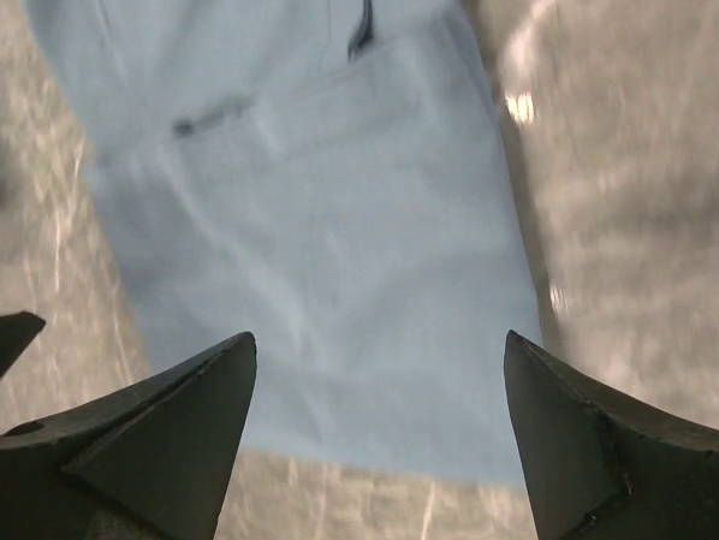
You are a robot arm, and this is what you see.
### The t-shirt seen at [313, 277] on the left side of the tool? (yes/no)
Yes

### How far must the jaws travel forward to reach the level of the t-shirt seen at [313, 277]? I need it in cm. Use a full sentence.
The approach depth from the fingertips to the t-shirt seen at [313, 277] is about 9.6 cm.

